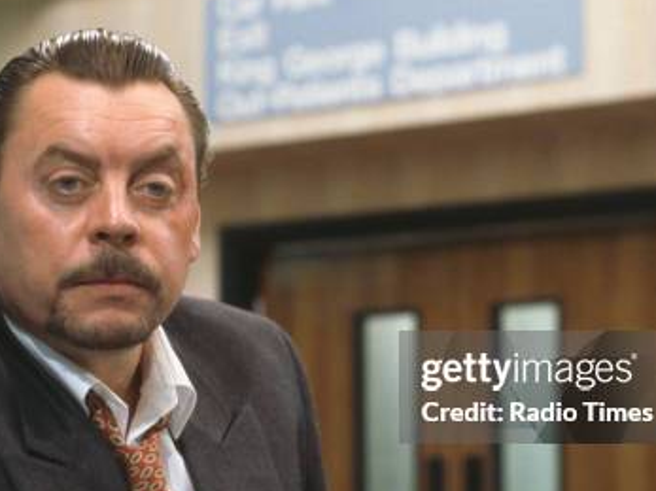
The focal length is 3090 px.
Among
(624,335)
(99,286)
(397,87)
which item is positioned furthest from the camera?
(397,87)

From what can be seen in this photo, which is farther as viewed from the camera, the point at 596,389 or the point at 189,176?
the point at 596,389

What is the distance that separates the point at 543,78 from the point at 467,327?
1344 mm

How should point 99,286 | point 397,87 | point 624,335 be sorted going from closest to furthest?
point 99,286 < point 624,335 < point 397,87

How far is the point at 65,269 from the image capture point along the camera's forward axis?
92.8 inches

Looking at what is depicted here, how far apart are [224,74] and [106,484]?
274 inches

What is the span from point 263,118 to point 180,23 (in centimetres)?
49

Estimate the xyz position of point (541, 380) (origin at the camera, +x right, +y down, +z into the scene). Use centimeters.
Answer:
(22, 14, 323)

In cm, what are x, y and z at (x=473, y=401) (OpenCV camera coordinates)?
(15, 16, 320)

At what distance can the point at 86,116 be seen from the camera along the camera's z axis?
7.67ft

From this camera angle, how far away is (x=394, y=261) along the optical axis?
9.79 m

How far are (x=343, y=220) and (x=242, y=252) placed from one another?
22.8 inches

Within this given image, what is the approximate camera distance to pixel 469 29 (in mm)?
8448

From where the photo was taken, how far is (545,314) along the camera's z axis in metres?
9.31

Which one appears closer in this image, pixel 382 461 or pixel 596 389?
pixel 596 389

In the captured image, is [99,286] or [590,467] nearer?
[99,286]

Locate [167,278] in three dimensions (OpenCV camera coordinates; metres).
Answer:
(-0.12, 0.03, 2.38)

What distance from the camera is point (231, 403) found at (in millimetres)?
2752

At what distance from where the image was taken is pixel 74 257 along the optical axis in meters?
2.35

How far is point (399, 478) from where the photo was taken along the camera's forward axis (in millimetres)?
9669

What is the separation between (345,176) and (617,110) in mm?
1460

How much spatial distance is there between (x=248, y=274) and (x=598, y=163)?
1.71m

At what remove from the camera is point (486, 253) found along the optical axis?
9489 mm
